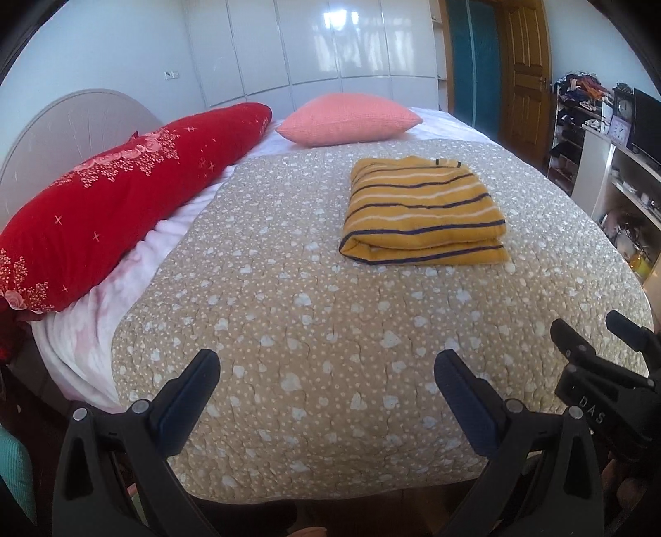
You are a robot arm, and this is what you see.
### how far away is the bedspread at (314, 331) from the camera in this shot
24.0 centimeters from the camera.

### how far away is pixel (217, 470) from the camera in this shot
17.2 centimeters from the camera.

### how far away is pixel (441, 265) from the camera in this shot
27.7 centimeters from the camera.

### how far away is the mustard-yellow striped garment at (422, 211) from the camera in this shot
28.1 centimeters from the camera.

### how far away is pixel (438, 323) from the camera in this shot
22.3 centimeters from the camera.

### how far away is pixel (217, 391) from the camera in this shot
20.7 centimeters from the camera.

